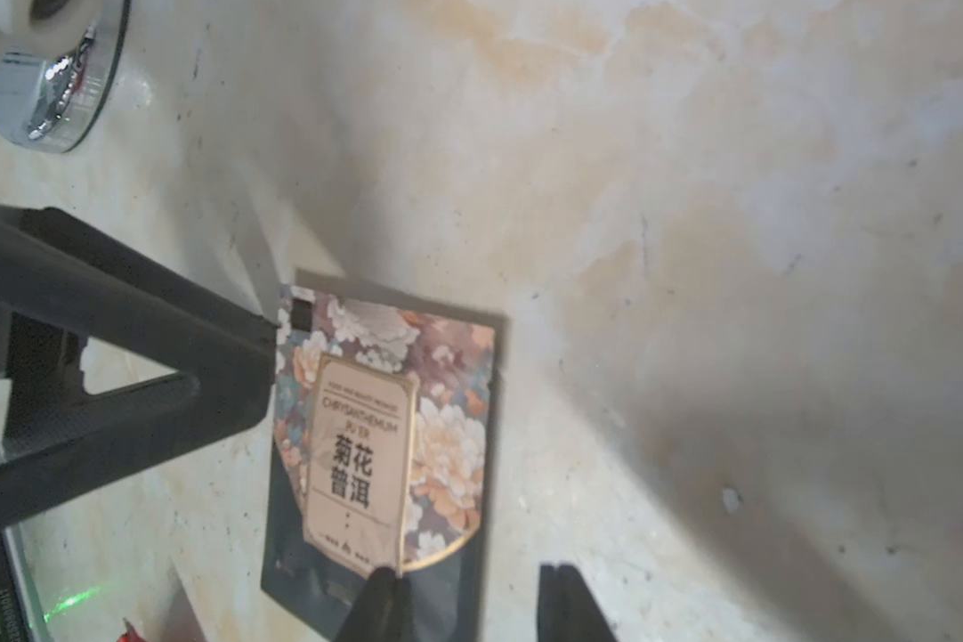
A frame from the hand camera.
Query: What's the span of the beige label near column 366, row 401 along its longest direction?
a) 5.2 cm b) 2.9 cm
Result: a
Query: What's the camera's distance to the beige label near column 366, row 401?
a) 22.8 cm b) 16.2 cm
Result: b
